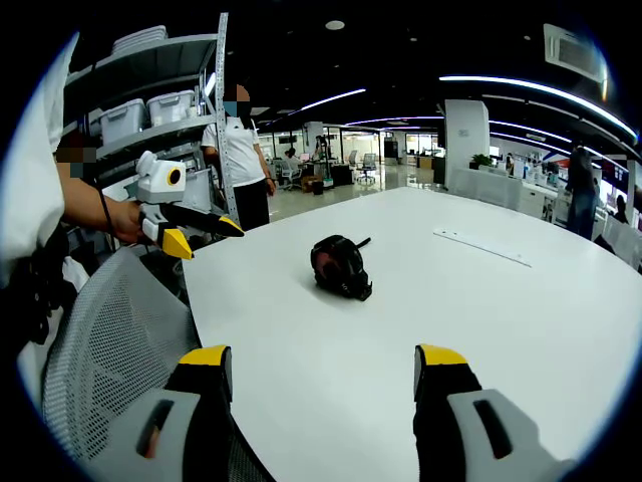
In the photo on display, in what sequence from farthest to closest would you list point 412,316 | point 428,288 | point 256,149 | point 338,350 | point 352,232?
point 256,149 > point 352,232 > point 428,288 > point 412,316 > point 338,350

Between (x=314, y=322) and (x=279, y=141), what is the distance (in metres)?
5.987

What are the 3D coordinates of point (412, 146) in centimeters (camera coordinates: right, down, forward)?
(247.1, -284.1, 509.3)

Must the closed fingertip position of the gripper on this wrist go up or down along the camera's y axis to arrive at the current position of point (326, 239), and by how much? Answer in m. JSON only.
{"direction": "up", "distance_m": 0.074}

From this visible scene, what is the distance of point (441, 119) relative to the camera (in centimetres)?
426.0

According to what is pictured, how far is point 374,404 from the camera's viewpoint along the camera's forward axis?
16.2 centimetres

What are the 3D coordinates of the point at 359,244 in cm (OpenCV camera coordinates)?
(7.8, -0.7, 47.0)

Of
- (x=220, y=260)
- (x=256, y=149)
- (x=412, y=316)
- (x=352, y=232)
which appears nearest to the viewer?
(x=412, y=316)

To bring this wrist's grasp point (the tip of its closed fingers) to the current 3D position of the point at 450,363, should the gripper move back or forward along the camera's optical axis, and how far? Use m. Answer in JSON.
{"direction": "back", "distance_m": 0.020}

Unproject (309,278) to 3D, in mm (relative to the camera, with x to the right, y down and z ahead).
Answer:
(-27, 56, 380)

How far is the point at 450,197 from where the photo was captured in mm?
906

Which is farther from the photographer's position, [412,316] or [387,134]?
[387,134]

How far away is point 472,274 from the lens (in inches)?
13.09

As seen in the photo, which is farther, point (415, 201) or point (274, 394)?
point (415, 201)

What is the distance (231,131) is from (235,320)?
1.270m

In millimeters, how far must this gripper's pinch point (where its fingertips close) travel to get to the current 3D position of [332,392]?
102

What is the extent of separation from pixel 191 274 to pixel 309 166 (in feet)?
16.364

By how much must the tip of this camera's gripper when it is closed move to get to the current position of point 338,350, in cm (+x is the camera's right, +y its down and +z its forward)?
(1.3, 6.1, 10.5)

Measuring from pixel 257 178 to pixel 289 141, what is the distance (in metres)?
4.714

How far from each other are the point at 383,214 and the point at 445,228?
0.711ft

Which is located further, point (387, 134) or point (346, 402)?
point (387, 134)

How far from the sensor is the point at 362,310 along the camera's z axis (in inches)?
11.47

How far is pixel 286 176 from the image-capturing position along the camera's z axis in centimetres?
512.5

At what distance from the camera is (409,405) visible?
15.3cm

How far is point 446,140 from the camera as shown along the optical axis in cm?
400.3

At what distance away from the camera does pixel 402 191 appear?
3.411 feet

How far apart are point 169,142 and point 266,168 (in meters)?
0.746
